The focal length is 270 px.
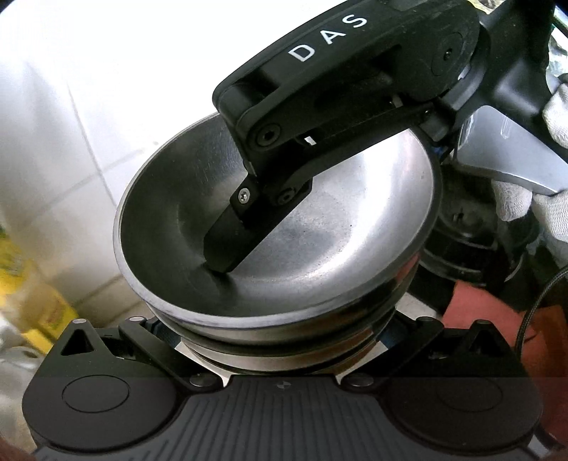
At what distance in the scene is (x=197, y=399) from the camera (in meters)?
0.052

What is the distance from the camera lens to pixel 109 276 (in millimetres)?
286

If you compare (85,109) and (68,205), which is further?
(68,205)

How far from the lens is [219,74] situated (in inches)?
10.71

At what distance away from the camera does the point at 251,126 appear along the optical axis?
6.3 centimetres

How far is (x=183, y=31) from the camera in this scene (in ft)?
0.715

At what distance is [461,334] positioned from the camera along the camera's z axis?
2.90 inches

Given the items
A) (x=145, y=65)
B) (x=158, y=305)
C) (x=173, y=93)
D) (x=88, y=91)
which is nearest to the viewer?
(x=158, y=305)

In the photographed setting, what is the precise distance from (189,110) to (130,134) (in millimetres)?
75

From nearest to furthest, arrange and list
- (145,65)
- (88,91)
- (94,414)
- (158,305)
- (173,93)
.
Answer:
(94,414) < (158,305) < (88,91) < (145,65) < (173,93)

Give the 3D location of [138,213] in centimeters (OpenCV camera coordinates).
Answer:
(-6.5, -1.1, 10.8)

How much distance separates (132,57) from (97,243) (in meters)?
0.218

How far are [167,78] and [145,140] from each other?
0.075 m

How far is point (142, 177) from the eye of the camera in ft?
0.370

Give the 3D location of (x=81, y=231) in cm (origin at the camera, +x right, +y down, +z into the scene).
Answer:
(-23.4, -0.8, 24.3)

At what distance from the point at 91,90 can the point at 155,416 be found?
0.972 ft

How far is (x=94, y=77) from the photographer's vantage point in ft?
0.605

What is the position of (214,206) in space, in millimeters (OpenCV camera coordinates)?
(-38, -18, 142)

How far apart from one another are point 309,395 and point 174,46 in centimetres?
33.0

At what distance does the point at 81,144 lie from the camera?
20.8cm

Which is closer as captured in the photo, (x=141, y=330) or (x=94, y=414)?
(x=94, y=414)

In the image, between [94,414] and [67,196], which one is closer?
[94,414]

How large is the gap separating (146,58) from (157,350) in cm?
29.1
